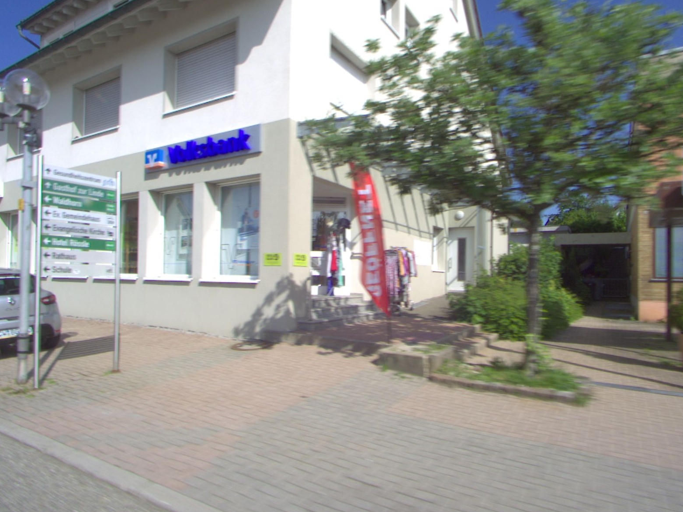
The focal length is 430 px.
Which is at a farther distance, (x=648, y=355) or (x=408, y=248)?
(x=408, y=248)

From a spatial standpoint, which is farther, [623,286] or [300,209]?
[623,286]

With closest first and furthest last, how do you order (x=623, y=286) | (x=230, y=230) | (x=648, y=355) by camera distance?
(x=648, y=355) < (x=230, y=230) < (x=623, y=286)

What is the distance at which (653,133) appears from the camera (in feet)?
14.5

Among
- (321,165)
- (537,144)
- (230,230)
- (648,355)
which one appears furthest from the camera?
(230,230)

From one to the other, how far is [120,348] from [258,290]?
251 cm

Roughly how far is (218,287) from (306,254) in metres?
1.99

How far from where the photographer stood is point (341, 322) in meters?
8.56

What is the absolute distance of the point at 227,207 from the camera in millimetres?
9431

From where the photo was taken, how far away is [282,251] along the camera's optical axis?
7.76 meters

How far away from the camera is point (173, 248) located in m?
10.3

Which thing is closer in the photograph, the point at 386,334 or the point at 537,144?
the point at 537,144

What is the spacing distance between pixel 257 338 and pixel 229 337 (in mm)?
717

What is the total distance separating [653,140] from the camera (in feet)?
13.3

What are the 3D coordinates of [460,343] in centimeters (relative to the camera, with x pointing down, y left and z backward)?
(150, -214, -765)

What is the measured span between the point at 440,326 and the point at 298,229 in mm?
3509

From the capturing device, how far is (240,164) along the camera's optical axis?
330 inches

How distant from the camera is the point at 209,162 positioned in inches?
352

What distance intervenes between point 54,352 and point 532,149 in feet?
26.0

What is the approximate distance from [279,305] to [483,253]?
893 cm

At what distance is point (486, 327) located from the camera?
9.23 m

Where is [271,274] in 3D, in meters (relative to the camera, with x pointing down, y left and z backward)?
(0.32, 1.28, -7.87)

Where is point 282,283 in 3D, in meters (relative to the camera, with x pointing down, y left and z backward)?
(0.48, 1.07, -7.75)
